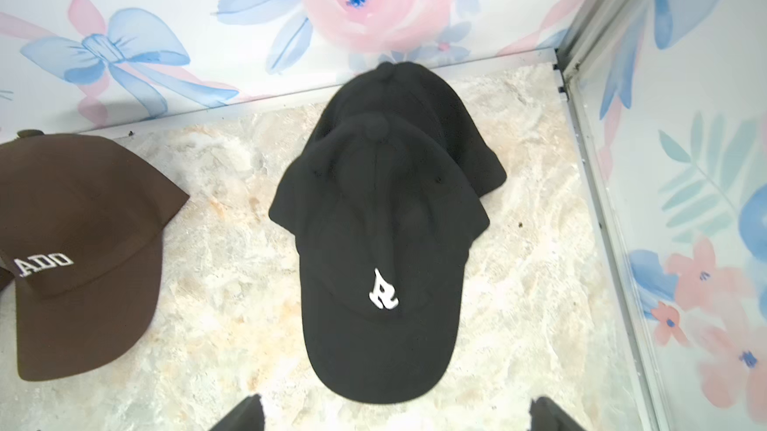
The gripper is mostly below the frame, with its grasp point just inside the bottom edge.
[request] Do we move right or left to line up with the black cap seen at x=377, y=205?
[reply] left
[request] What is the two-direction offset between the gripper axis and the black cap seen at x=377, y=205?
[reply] 17 millimetres left, 24 millimetres up
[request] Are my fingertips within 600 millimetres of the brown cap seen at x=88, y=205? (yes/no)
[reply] yes
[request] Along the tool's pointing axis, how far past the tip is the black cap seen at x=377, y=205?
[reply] 122 millimetres
